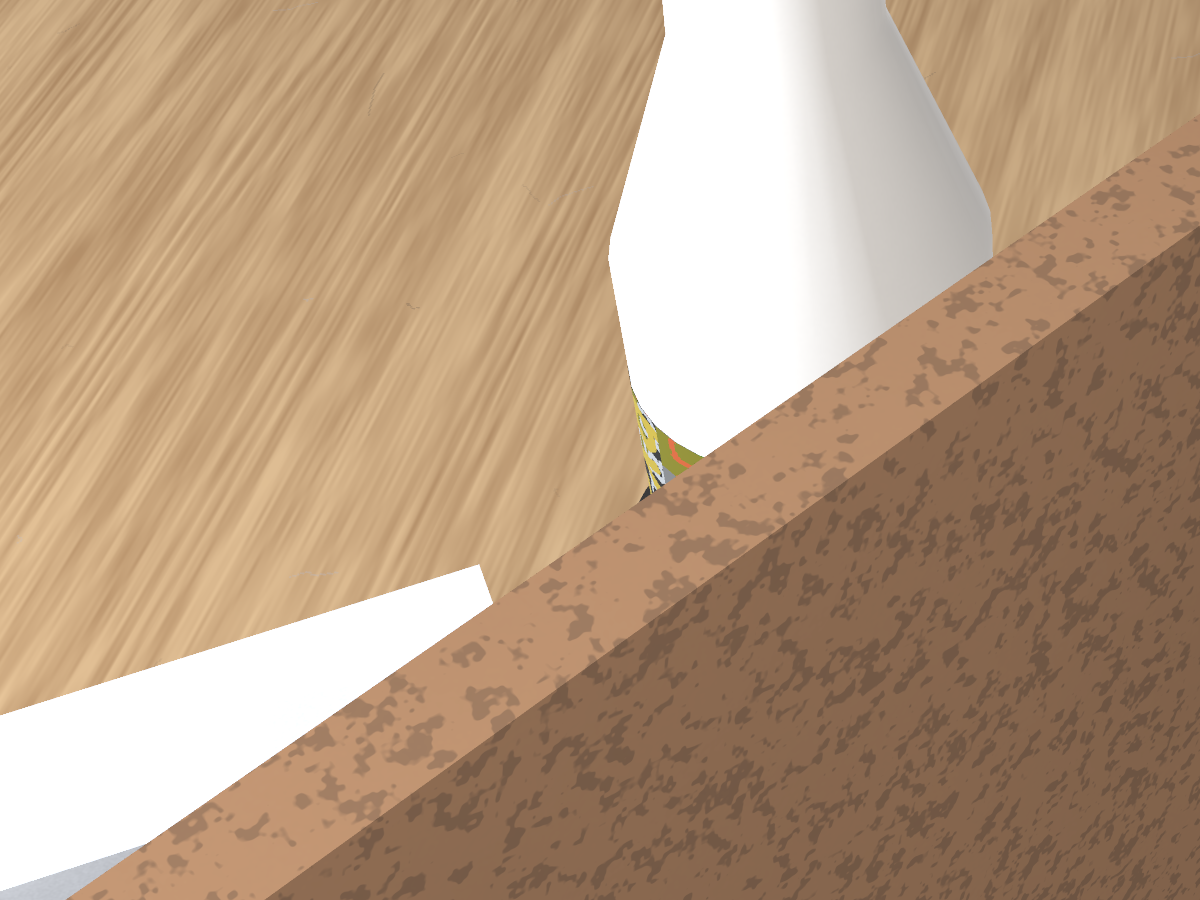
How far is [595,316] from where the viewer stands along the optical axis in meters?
0.555

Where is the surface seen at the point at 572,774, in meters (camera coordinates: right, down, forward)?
(-0.002, 0.028, 0.190)

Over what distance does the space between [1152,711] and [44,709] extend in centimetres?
25.5

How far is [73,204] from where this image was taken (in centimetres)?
62.1

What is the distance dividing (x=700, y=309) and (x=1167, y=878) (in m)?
0.105

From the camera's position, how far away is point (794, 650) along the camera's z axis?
203 millimetres

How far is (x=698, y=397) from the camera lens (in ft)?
1.116

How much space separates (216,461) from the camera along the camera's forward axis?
53.7 centimetres

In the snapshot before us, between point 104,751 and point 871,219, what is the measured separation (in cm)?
20.0

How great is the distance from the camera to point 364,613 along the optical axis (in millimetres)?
450

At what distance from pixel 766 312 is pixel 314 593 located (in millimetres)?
204

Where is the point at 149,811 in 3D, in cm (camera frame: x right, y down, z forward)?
(-8.5, 6.8, 42.2)

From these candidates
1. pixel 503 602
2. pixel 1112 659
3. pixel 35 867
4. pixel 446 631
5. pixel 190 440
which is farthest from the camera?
pixel 190 440

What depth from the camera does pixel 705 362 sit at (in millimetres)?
333

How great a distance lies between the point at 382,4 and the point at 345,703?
301 mm

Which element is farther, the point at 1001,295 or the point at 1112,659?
the point at 1112,659

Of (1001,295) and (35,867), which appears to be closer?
(1001,295)

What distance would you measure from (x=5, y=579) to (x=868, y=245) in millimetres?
271

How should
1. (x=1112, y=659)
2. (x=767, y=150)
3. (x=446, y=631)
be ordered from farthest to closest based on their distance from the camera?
(x=446, y=631) → (x=767, y=150) → (x=1112, y=659)

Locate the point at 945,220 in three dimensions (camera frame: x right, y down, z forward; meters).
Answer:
(0.051, -0.034, 0.329)

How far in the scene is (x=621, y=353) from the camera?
0.544 metres

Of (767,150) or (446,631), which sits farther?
(446,631)

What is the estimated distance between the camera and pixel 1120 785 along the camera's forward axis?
0.867ft
